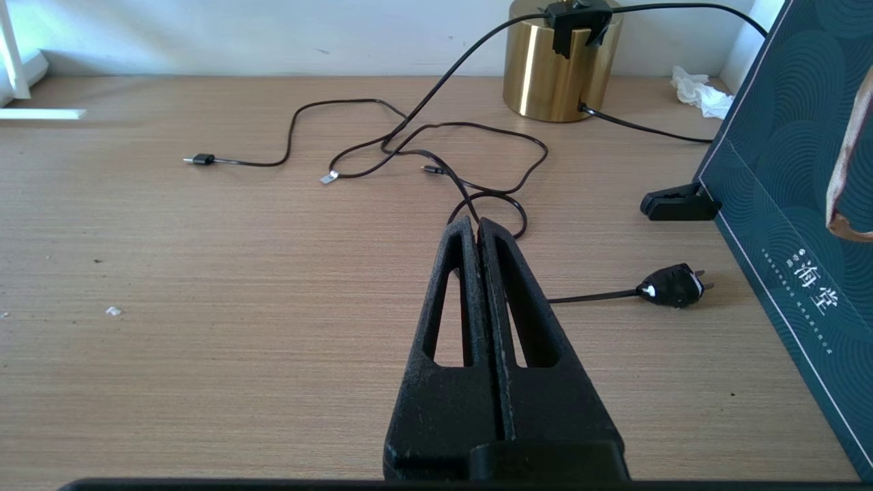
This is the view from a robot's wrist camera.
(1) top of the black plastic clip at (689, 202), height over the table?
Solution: 2.1cm
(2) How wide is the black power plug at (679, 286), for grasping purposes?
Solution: 3.2cm
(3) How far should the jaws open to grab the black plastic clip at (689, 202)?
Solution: 3.1cm
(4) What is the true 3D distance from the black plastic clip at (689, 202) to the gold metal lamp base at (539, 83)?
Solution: 19.9cm
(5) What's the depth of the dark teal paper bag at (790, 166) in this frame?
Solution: 31.5cm
